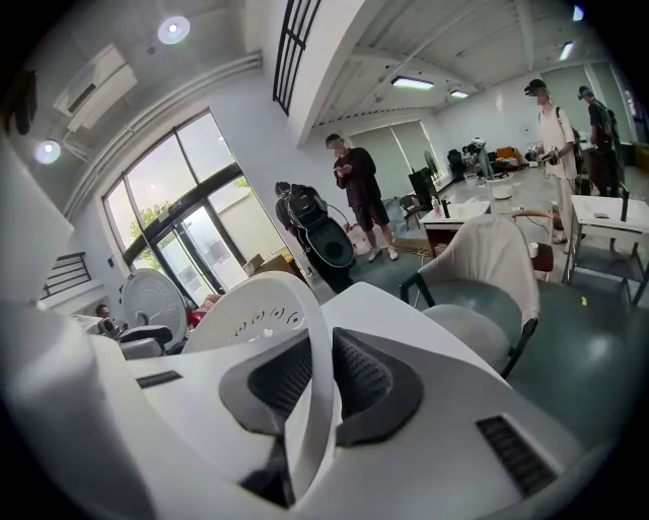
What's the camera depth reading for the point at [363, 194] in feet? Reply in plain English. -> The depth is 5.6 ft.
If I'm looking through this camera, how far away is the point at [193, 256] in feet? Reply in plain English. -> Around 8.5 ft.
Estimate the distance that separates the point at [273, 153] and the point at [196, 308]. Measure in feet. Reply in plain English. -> Somewhere around 11.5 ft.
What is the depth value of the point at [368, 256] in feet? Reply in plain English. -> That's 8.1 ft.
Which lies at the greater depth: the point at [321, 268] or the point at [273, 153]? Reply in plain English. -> Farther: the point at [273, 153]
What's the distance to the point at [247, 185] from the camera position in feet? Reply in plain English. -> 9.0 ft, roughly.
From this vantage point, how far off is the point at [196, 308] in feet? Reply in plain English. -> Maybe 8.5 ft.
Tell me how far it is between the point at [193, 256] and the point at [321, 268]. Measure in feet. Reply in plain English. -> Roughly 9.4 ft.
